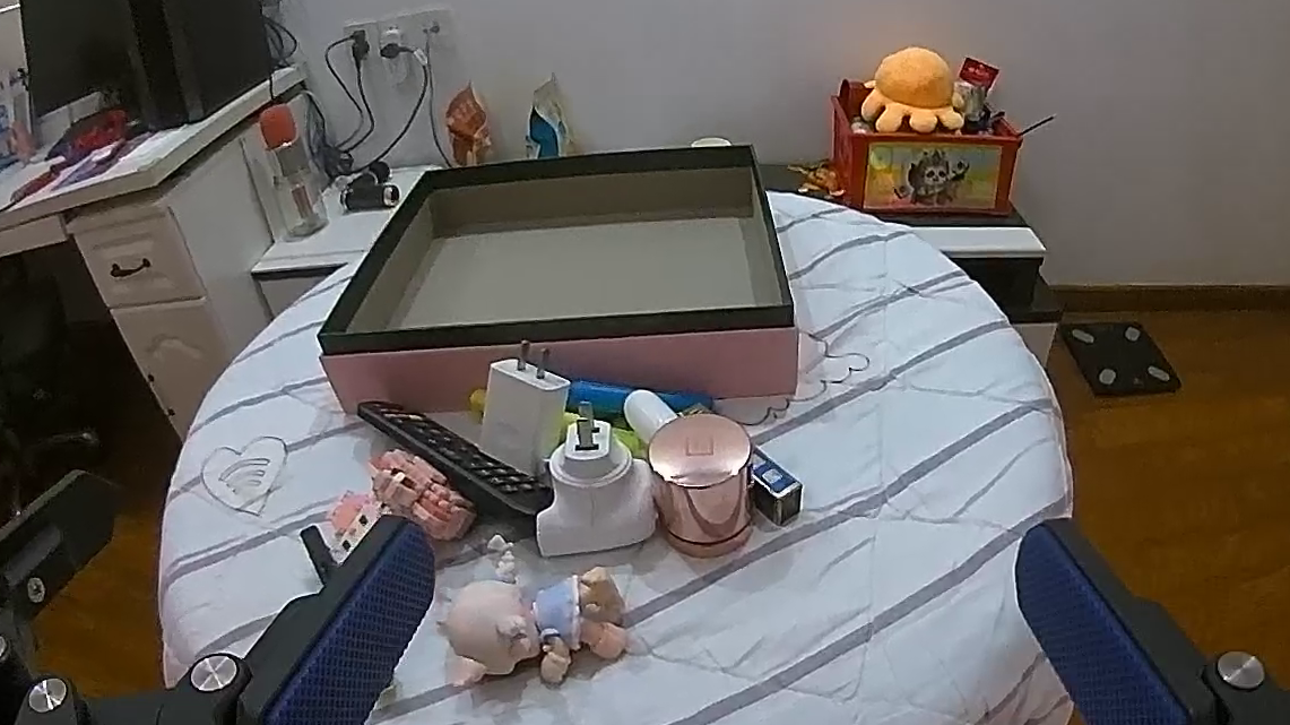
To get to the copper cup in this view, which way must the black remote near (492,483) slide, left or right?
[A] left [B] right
B
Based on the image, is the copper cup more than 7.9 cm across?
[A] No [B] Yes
A
